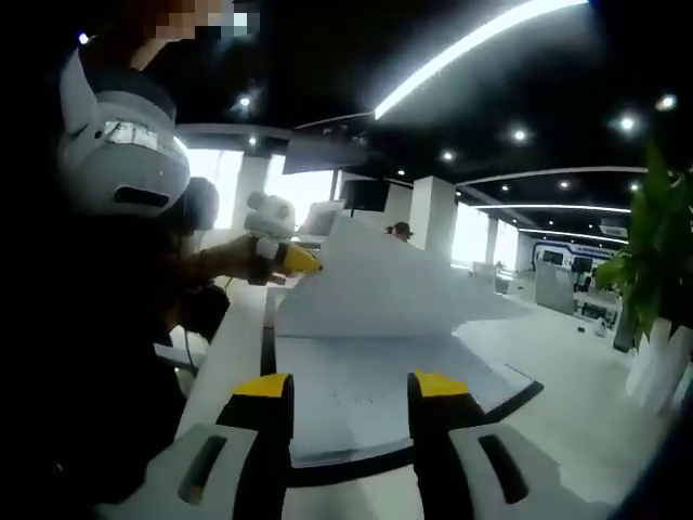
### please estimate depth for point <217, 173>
about 12.7 ft

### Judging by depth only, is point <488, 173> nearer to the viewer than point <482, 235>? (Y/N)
Y

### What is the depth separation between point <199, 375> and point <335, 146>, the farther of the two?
about 3.1 ft

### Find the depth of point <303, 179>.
about 14.8 ft

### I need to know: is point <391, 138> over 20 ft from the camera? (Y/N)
N

